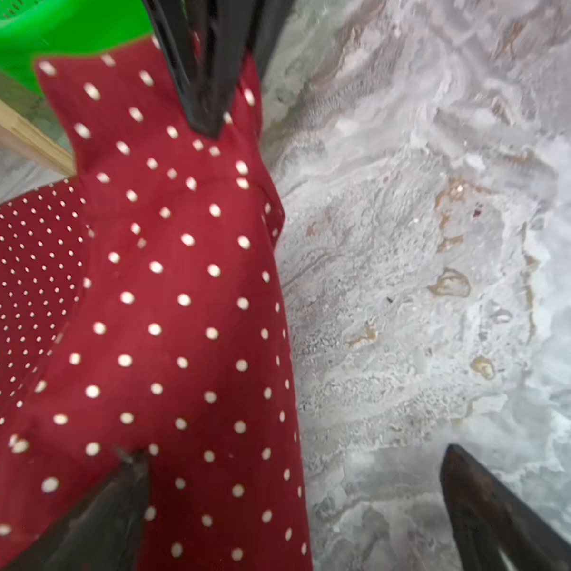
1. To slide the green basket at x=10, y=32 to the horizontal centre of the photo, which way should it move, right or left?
right
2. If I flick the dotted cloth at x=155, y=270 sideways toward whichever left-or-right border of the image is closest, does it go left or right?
left
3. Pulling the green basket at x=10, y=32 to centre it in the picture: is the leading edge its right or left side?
right
